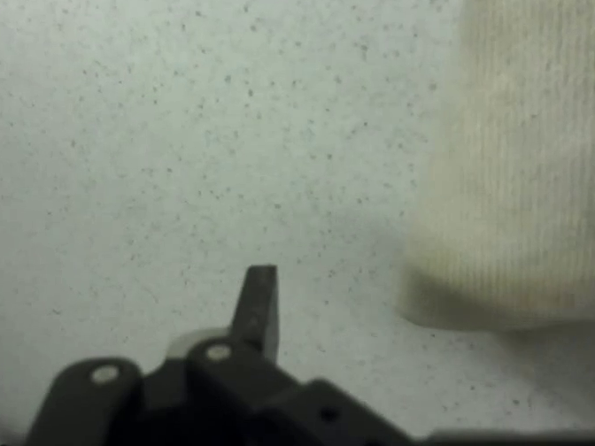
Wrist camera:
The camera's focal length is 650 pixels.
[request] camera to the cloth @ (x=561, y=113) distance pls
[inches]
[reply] 6.2
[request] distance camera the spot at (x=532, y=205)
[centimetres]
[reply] 17.2
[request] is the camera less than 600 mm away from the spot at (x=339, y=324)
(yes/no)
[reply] Yes.
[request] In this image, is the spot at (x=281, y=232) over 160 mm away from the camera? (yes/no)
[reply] Yes.
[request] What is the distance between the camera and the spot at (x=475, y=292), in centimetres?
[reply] 19.5
